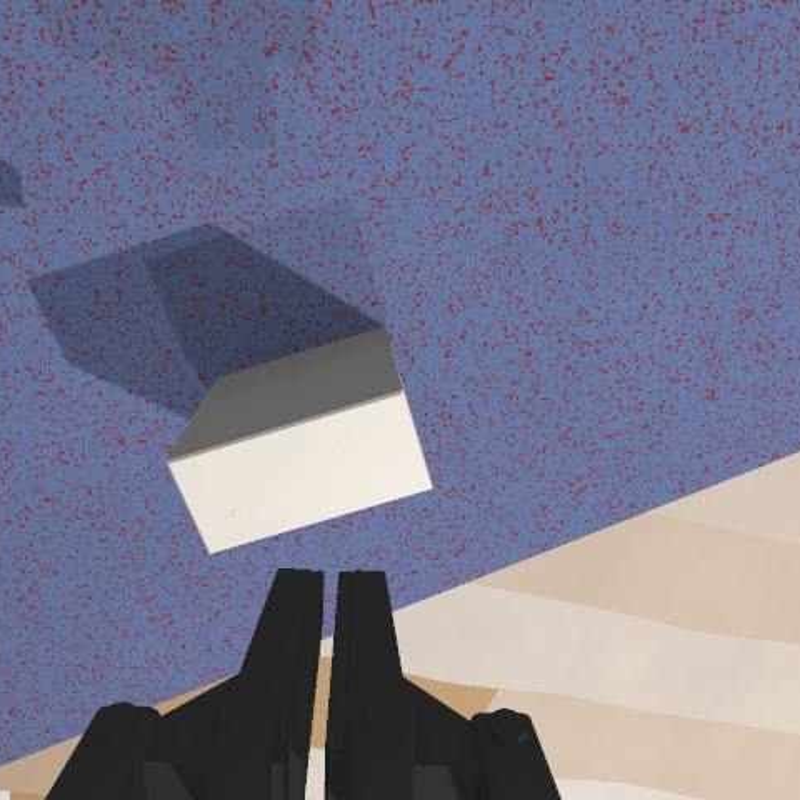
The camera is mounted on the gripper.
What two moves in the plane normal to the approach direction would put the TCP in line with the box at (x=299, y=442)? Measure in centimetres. left: 1.2 cm, then up: 0.4 cm
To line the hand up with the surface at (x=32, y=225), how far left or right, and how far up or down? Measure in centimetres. left: 10.7 cm, then up: 5.3 cm
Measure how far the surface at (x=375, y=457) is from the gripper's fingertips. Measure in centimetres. 5.8 cm
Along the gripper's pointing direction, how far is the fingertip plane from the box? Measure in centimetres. 5.6 cm
